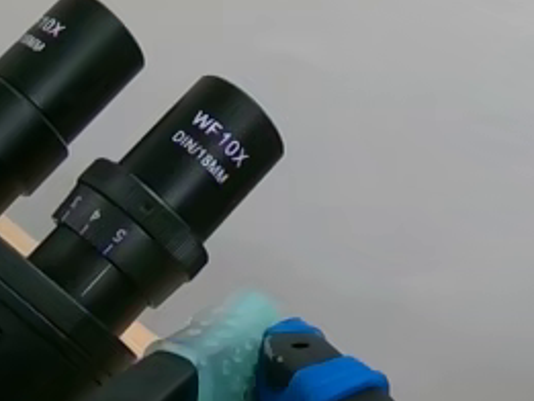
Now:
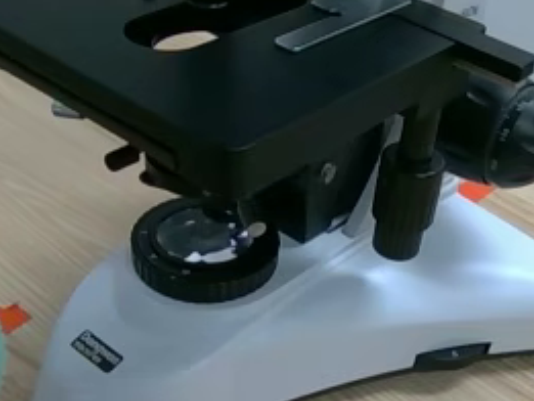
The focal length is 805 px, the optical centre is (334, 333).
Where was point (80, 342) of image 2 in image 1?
out of view
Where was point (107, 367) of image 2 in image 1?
out of view
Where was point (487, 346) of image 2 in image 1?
out of view
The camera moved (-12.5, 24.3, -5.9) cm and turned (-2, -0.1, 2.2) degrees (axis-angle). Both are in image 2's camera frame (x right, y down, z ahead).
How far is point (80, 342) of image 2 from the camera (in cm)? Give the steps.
Match in image 1: out of view, so can't triangulate
Estimated depth ≈ 33.4 cm
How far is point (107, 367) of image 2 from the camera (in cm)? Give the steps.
Match in image 1: out of view, so can't triangulate
Estimated depth ≈ 32.6 cm
